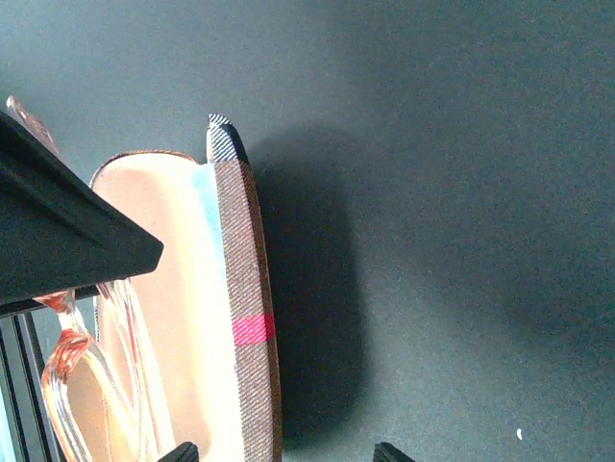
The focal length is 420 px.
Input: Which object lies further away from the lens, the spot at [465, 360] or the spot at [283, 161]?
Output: Probably the spot at [283, 161].
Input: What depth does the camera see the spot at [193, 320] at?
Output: It's about 207 millimetres away.
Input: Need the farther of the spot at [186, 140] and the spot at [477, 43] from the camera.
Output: That's the spot at [186, 140].
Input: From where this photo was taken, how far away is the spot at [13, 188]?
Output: About 111 millimetres.
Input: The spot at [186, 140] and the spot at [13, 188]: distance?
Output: I get 131 millimetres.
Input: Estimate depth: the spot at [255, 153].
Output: Roughly 212 millimetres from the viewpoint.
